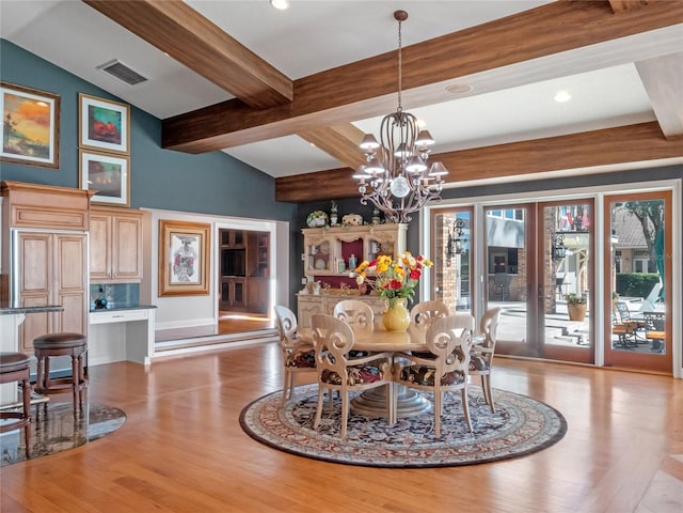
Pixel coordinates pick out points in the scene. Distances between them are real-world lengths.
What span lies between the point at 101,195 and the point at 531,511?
6.05m

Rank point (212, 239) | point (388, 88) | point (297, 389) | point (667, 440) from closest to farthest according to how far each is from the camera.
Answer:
point (667, 440), point (388, 88), point (297, 389), point (212, 239)

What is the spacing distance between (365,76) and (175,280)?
6.87m

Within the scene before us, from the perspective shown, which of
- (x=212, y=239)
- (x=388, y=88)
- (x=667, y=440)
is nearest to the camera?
(x=667, y=440)

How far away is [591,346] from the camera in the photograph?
661 centimetres

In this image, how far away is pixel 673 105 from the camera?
15.0ft

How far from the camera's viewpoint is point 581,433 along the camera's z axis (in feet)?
12.8

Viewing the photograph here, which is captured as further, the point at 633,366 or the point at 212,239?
the point at 212,239

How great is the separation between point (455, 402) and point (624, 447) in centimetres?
154

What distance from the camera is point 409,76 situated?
170 inches

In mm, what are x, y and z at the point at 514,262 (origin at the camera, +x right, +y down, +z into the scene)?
(2537, 86, 7219)

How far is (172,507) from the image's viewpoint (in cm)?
274

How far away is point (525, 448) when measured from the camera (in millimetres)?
3578

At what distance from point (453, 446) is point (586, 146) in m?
4.13

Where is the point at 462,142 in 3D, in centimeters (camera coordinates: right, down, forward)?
(163, -153, 662)

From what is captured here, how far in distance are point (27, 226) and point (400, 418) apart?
4.49 meters

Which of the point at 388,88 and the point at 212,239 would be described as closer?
the point at 388,88

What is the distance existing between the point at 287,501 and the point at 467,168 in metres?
5.17

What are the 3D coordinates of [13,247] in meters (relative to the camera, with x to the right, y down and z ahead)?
(-3.54, -0.10, 5.33)

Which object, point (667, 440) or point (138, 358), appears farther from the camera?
point (138, 358)

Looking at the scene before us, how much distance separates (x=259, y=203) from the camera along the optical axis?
8.61 metres

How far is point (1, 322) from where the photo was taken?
413 centimetres

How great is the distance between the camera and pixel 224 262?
42.5 feet
